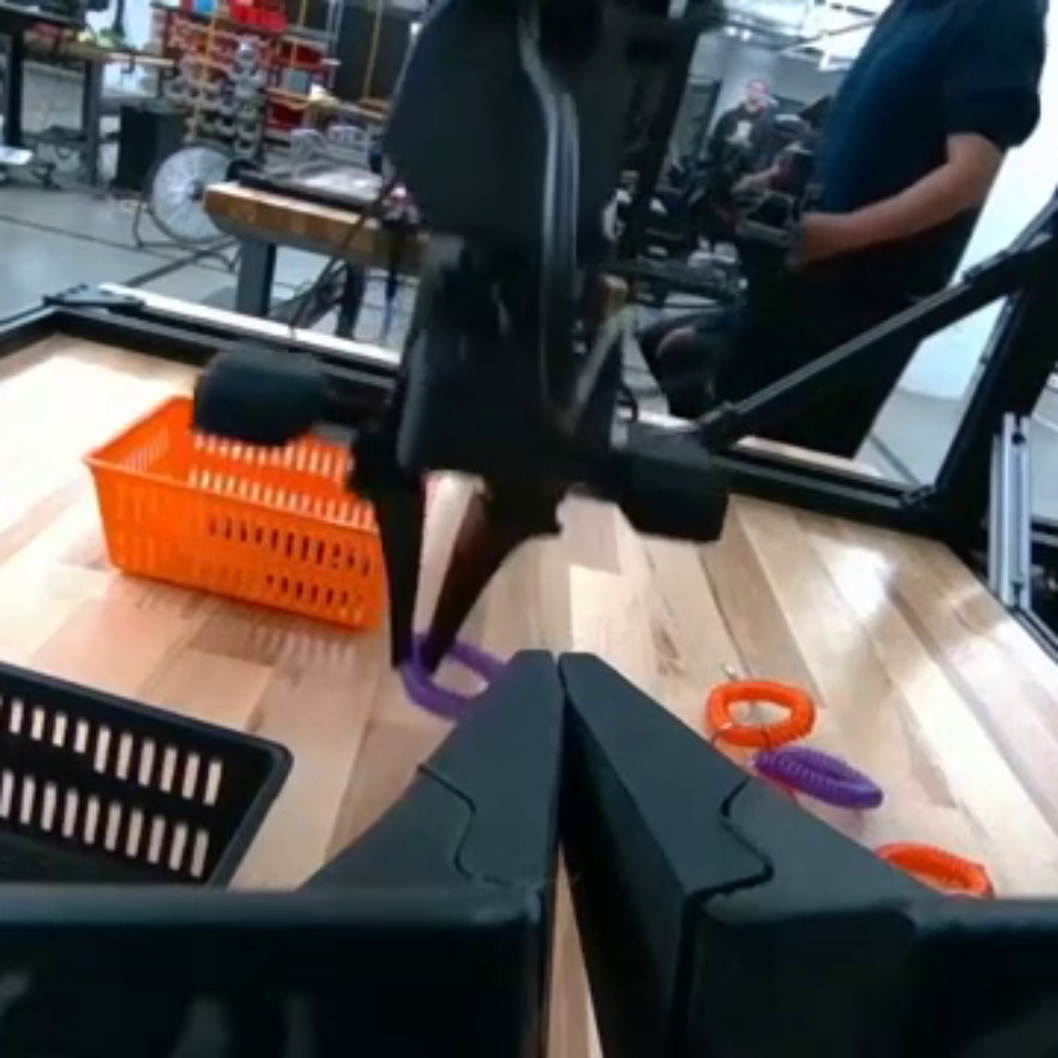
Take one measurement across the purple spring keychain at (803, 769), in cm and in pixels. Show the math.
Physical span ≈ 5.1 cm
Edges: (759, 753), (880, 798)
Apparent span = √((880 - 759)² + (798 - 753)²) = 129 px
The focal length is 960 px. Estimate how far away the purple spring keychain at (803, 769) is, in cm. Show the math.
Depth = focal length · physical span / apparent span = 960 · 5.1 / 129 = 38.0 cm
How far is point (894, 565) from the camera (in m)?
0.704
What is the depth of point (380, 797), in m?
0.349
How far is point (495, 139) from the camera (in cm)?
24.4
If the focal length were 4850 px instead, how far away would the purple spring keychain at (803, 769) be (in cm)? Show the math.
Depth = focal length · physical span / apparent span = 4850 · 5.1 / 129 = 191.7 cm
